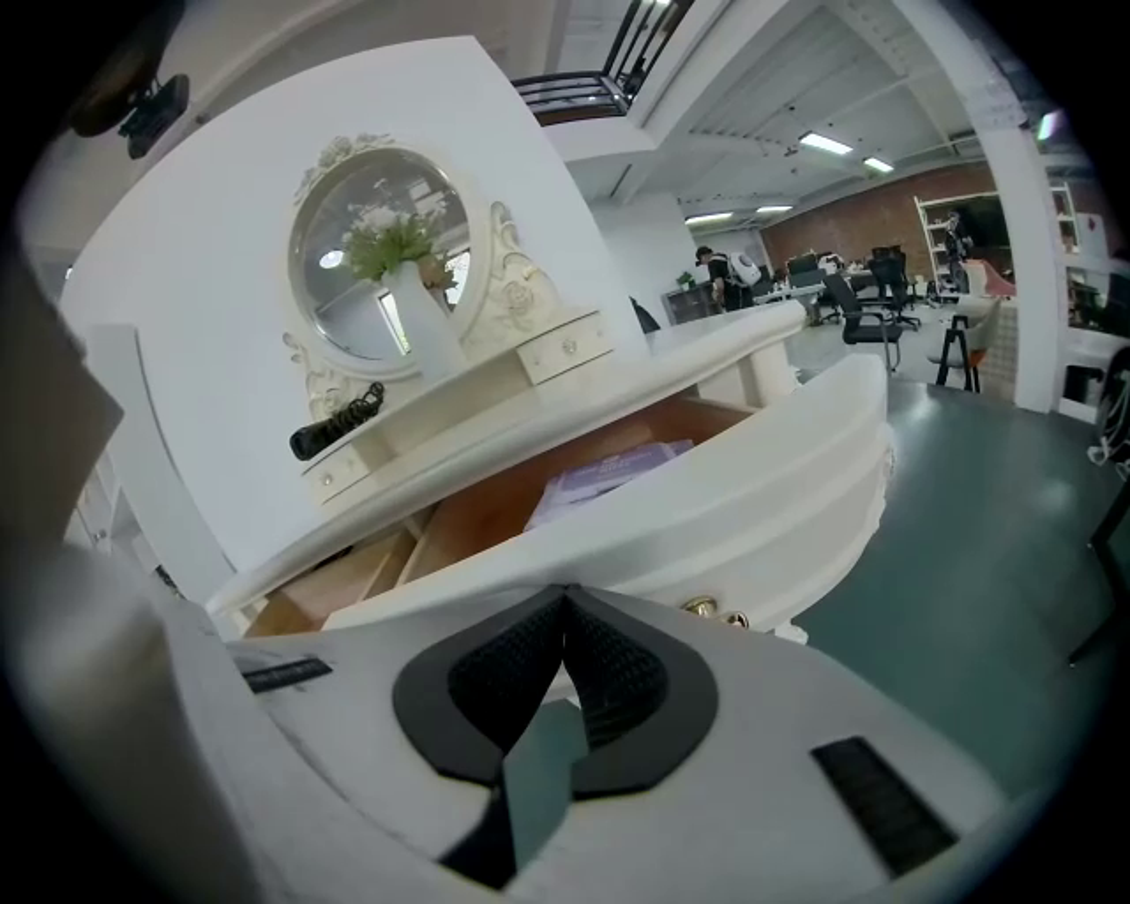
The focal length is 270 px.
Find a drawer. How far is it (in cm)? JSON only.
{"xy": [574, 343], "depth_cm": 45.8}
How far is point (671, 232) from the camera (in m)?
3.123
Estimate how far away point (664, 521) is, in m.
0.107
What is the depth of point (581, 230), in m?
0.526
